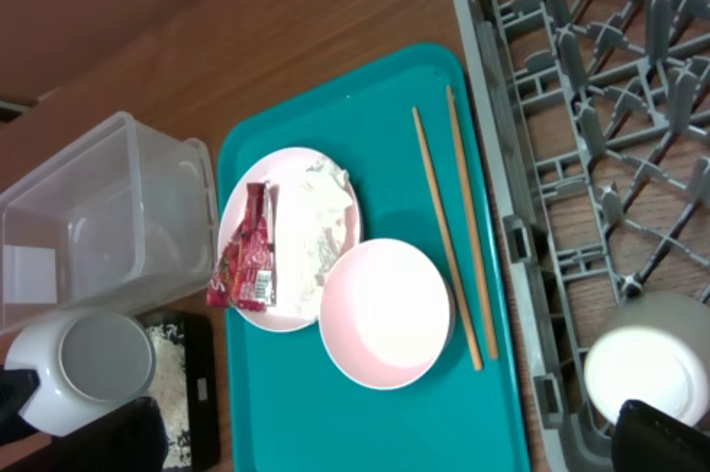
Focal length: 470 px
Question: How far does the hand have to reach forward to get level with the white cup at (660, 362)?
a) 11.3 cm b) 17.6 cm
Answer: a

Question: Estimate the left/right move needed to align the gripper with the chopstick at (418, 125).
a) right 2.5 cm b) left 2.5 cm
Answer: a

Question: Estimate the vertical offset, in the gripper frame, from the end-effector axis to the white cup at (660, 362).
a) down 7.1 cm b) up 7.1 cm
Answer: a

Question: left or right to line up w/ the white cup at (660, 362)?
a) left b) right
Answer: b

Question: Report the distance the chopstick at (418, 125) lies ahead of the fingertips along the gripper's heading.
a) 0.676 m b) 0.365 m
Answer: b

